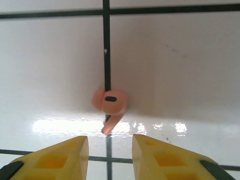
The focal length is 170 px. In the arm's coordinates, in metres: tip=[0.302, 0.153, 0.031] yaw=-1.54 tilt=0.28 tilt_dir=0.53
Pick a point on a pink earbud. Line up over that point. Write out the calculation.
Pink earbud: at (109, 101)
Spot straight below the gripper: (114, 126)
Gap right in the image: about -0.001 m
Gap up in the image: about 0.019 m
Image right, in the arm's axes = (cos(yaw), sin(yaw)) = (cos(-1.54), sin(-1.54)) = (0.031, -1.000)
Image up, in the arm's axes = (-sin(yaw), cos(yaw)) = (1.000, 0.031)
Move = gap right * image right + gap up * image up = -0.001 * (0.031, -1.000) + 0.019 * (1.000, 0.031) = (0.019, 0.002) m
Goal = tip + move = (0.302, 0.153) + (0.019, 0.002) = (0.321, 0.155) m
Length of the move = sqrt(0.019^2 + 0.002^2) = 0.019 m
Already lined up (within 0.02 m)? 0.019 < 0.02, so yes
